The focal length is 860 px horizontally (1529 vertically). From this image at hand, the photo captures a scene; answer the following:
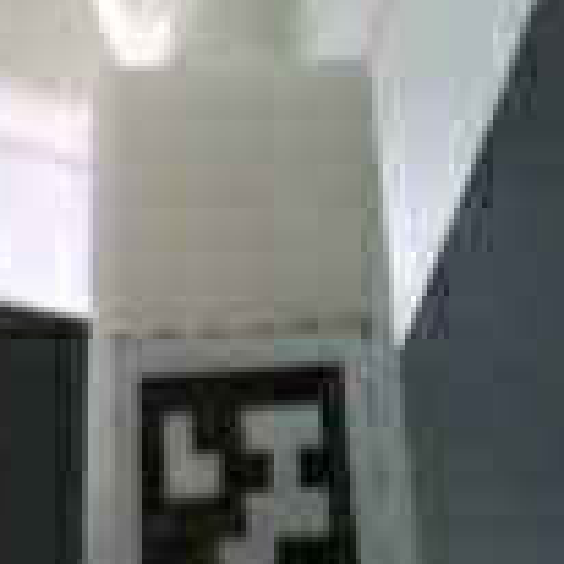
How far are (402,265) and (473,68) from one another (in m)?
0.026

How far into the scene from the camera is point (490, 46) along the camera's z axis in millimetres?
135

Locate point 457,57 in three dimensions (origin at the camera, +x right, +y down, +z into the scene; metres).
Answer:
(0.026, -0.019, 0.135)

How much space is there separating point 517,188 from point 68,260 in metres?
0.097

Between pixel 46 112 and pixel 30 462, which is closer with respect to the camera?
pixel 46 112

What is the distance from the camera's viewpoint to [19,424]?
0.204 meters

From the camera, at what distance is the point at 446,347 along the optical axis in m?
0.208

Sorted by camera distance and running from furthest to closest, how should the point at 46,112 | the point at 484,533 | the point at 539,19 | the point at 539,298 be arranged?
1. the point at 484,533
2. the point at 539,298
3. the point at 539,19
4. the point at 46,112

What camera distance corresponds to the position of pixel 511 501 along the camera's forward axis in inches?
9.41

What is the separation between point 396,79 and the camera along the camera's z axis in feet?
0.448

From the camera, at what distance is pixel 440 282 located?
19.8 centimetres

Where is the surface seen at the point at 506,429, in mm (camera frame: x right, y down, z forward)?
(56, 21, 225)

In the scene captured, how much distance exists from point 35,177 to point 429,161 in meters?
0.064

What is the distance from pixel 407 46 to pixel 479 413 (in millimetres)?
100

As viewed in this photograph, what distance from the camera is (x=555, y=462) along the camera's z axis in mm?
233

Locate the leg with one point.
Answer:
[243,386]

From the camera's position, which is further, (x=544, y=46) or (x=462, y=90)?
(x=544, y=46)

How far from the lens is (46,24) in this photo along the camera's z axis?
5.20 inches
